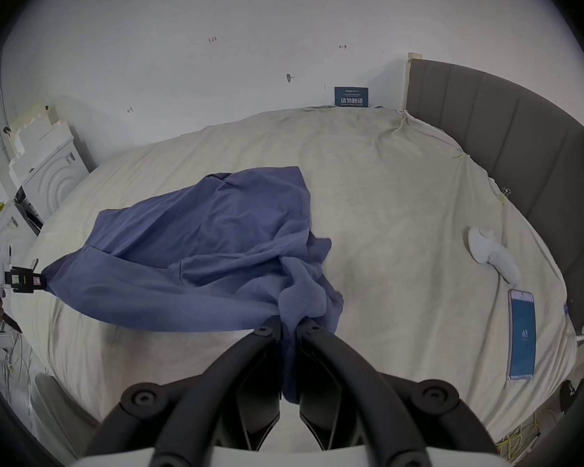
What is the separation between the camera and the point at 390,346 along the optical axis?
19.2 cm

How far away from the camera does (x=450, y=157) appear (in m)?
0.414

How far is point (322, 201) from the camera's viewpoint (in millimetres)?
362

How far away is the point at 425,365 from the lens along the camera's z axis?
0.165 m

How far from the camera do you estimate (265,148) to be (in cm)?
53.9

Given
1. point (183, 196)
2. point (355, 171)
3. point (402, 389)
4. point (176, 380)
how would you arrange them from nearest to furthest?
point (402, 389), point (176, 380), point (183, 196), point (355, 171)

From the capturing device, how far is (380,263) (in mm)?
266

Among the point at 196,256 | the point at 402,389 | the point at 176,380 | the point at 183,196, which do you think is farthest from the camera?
the point at 183,196

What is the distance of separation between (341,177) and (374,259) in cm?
20.6

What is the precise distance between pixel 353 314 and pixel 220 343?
17.1 centimetres

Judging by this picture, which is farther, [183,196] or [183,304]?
[183,196]

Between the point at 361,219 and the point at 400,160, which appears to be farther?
the point at 400,160

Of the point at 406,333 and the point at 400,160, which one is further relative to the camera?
the point at 400,160

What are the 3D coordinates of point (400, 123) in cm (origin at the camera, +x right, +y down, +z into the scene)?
(40.7, -41.3, 59.7)

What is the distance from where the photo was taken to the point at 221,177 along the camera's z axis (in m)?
0.395

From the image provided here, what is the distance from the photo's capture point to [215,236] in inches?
11.80

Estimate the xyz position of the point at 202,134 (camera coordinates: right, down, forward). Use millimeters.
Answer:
(-410, -452, 773)

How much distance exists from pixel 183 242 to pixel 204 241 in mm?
42

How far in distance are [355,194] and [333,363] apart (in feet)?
1.127

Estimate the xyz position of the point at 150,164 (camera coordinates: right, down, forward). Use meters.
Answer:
(-0.574, -0.279, 0.638)

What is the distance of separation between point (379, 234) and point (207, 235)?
27.7cm

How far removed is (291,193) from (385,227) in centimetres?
17.4

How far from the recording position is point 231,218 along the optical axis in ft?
1.051
